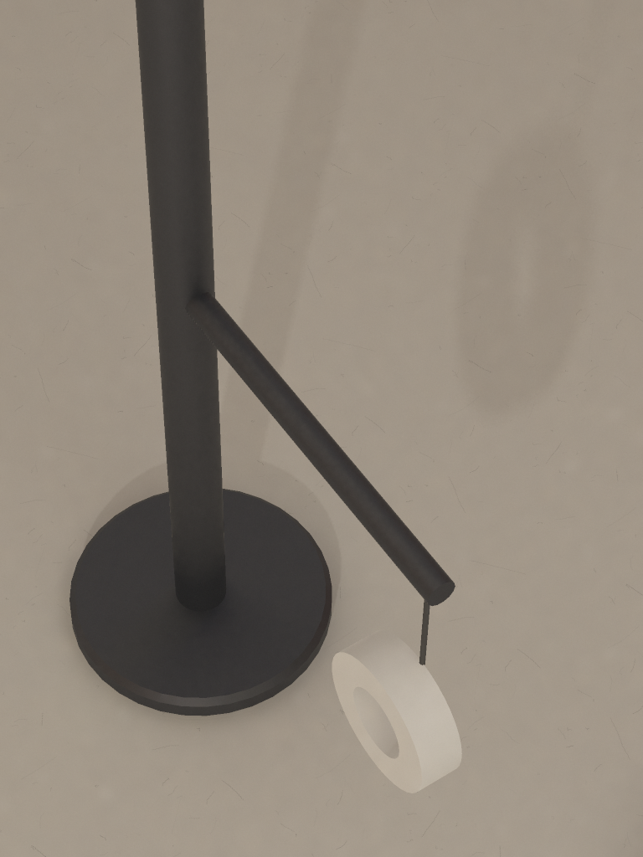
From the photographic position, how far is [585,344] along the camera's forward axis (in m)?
1.28

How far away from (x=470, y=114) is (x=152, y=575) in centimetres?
35.9

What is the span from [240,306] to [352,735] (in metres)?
0.26

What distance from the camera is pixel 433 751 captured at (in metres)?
0.95

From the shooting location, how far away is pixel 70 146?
1360 mm

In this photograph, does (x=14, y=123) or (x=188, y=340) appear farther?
(x=14, y=123)

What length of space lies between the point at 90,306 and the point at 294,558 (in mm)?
200

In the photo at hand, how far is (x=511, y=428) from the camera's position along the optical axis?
124.5cm

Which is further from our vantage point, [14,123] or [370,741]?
[14,123]

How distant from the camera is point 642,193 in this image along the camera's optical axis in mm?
1343

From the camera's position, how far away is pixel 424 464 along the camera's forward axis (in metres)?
1.23

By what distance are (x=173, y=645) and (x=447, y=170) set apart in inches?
13.59

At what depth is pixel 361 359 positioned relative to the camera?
4.170 feet

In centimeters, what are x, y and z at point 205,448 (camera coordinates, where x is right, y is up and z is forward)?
(-5.0, -0.8, 106.1)

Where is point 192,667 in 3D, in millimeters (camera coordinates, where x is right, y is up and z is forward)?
(-60, -111, 1142)

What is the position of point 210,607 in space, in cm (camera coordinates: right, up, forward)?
(-5.2, -8.4, 115.9)

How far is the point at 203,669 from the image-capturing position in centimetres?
114.1

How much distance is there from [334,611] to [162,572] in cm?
8.4

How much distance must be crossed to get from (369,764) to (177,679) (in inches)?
3.81

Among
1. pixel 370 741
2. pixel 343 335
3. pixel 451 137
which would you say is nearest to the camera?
pixel 370 741

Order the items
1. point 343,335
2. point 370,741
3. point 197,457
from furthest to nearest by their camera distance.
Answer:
point 343,335
point 197,457
point 370,741

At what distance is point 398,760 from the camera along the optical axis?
0.97m
